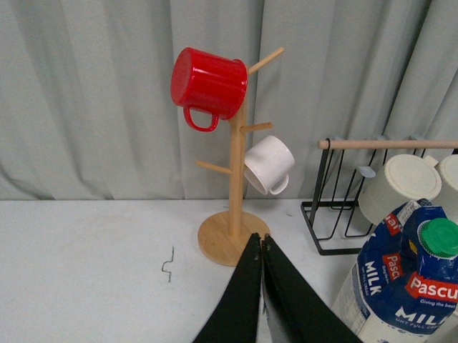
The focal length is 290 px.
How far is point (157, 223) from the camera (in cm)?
53.2
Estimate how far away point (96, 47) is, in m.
0.388
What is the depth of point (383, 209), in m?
0.419
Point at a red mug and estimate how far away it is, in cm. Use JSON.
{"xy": [209, 83], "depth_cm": 31.2}
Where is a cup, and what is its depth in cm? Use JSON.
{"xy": [269, 161], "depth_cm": 42.3}
